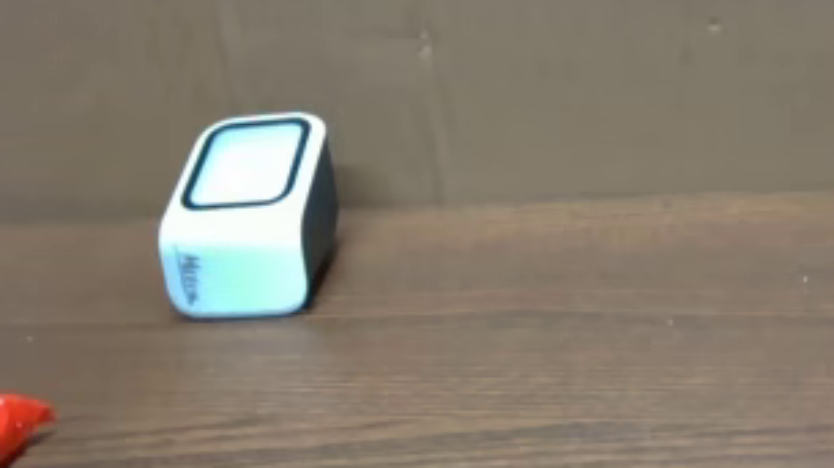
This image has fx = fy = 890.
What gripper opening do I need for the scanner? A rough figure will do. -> 11 cm
